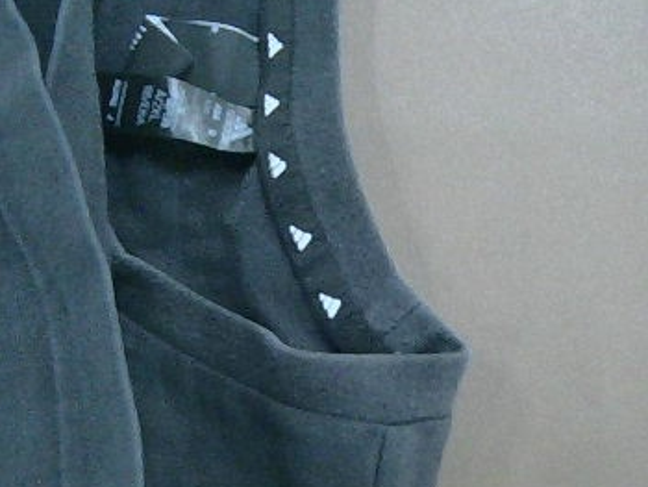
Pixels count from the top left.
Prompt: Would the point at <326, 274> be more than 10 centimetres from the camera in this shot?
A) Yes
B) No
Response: A) Yes

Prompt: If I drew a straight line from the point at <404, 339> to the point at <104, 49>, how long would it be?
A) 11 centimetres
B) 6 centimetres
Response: A) 11 centimetres

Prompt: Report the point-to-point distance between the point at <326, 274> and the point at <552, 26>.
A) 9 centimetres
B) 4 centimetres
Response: A) 9 centimetres

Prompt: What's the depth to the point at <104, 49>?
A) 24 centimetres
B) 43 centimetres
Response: A) 24 centimetres

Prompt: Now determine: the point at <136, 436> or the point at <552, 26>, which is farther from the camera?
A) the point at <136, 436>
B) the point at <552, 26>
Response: B) the point at <552, 26>

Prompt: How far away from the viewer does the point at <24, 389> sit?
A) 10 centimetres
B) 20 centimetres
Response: B) 20 centimetres

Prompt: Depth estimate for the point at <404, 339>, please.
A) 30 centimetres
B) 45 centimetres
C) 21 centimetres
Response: C) 21 centimetres

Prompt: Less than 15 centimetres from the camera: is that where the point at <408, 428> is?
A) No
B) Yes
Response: A) No

